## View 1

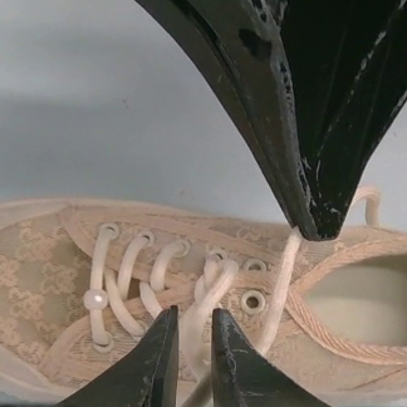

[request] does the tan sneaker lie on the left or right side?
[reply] left
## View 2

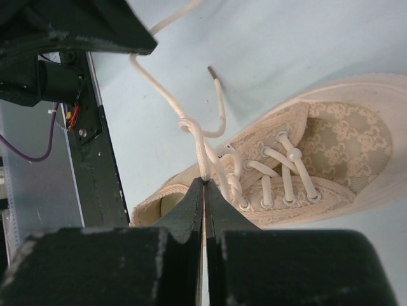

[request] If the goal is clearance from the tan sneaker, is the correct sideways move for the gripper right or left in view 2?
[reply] left
